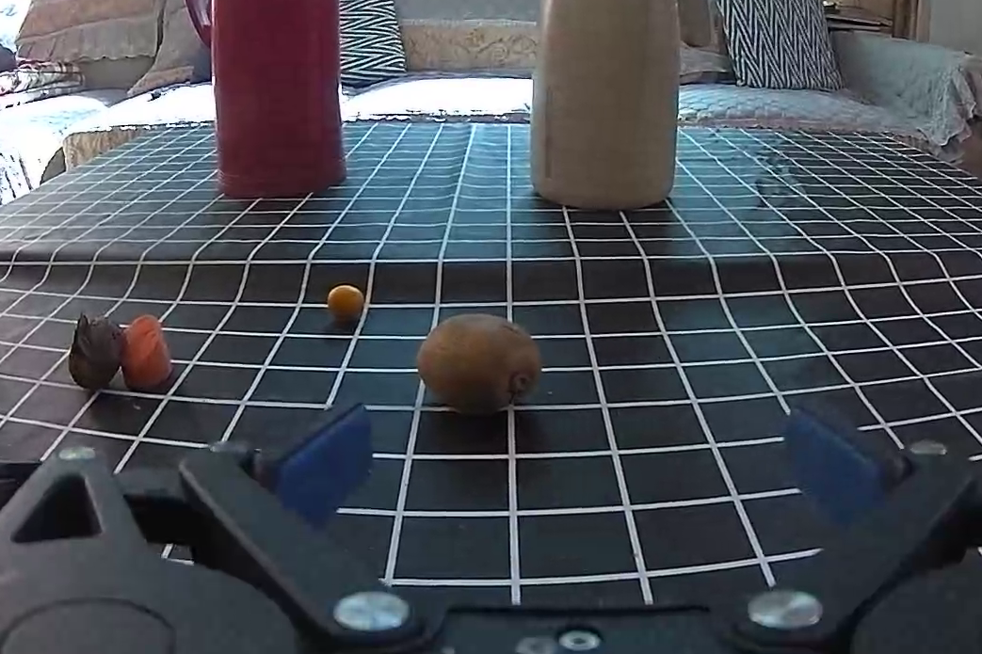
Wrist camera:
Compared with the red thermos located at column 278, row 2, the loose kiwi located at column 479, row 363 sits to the right in the photo.
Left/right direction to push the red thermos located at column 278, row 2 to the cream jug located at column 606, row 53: right.
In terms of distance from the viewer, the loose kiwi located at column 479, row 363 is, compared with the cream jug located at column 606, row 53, closer.
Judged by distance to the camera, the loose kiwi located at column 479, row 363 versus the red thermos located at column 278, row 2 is closer.
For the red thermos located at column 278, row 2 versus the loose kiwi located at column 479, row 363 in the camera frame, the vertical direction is up.
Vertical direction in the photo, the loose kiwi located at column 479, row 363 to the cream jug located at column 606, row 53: up.
